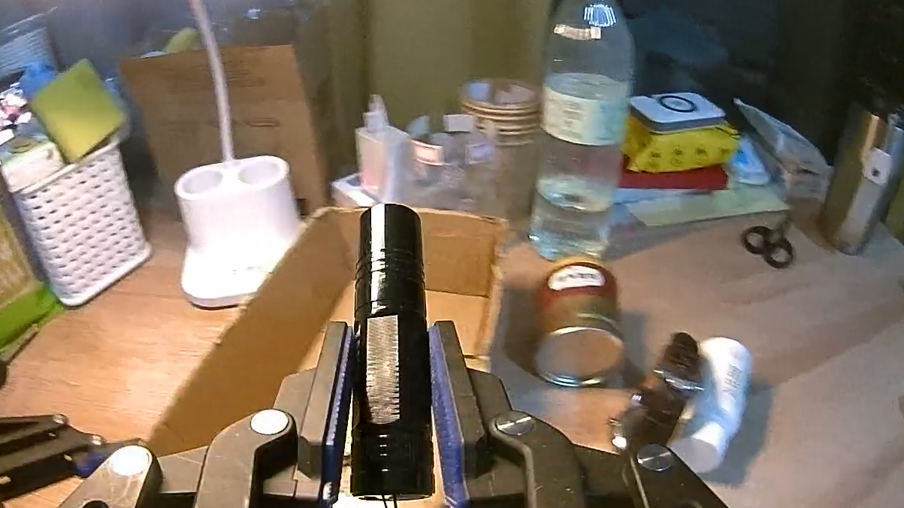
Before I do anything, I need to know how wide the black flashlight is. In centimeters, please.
2 cm

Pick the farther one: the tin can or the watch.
the tin can

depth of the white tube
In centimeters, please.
18 cm

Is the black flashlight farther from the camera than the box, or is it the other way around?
the box

